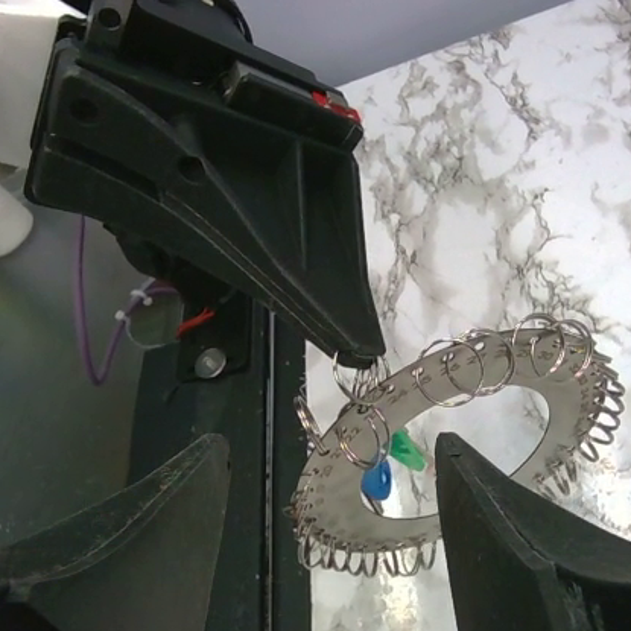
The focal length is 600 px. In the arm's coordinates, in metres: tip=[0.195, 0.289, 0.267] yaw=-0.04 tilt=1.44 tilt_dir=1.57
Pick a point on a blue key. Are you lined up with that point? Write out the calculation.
Blue key: pixel (377, 479)
Going straight down, the gripper lands at: (478, 619)
Gap right in the image ≈ -0.009 m
Gap up in the image ≈ 0.023 m
Image right, in the arm's axes = (cos(yaw), sin(yaw)) = (cos(-0.04), sin(-0.04)) = (0.999, -0.040)
Image up, in the arm's axes = (-sin(yaw), cos(yaw)) = (0.040, 0.999)
Move = gap right * image right + gap up * image up = -0.009 * (0.999, -0.040) + 0.023 * (0.040, 0.999) = (-0.008, 0.023) m
New position = tip + move = (0.195, 0.289) + (-0.008, 0.023) = (0.187, 0.312) m
Distance to move = sqrt((-0.008)^2 + 0.023^2) = 0.024 m
Lined up (within 0.02 m)? 0.024 >= 0.02, so no
